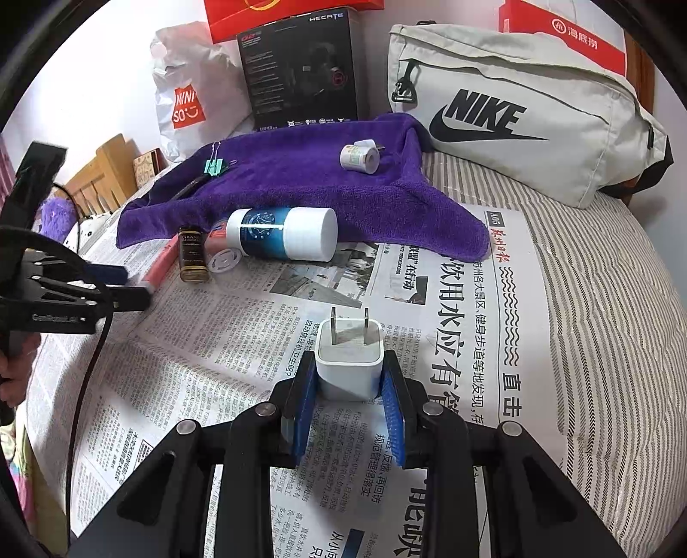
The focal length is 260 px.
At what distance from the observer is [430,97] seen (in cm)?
24.6

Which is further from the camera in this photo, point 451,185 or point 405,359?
point 451,185

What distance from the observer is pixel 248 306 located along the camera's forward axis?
0.157 m

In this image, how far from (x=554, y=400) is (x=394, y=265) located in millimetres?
127

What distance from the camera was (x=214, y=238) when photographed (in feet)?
0.600

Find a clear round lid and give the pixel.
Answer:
[223,261]

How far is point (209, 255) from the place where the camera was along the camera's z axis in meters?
0.190

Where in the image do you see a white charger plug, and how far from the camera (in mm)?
(349, 348), 101 mm

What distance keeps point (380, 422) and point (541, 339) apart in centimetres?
10.0

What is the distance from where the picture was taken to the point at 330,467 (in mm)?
92

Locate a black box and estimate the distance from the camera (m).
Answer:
(301, 69), 0.319 m

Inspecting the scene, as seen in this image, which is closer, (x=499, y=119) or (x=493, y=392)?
(x=493, y=392)

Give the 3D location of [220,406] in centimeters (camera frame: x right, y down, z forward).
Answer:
(-6.3, 5.6, 11.0)

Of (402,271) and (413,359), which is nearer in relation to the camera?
(413,359)

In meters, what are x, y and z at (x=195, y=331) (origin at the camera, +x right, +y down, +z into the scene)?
(-0.099, 0.025, 0.148)

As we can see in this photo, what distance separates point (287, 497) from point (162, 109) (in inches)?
25.33

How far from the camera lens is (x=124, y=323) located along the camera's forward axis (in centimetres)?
15.4

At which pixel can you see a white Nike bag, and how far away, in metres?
[515, 112], 0.188 metres

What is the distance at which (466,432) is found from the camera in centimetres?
6.2

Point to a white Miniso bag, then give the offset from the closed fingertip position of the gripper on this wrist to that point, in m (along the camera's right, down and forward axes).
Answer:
(189, 99), offset (-0.284, -0.379, 0.180)

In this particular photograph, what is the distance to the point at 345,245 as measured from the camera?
187mm

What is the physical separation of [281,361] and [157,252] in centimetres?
20.1
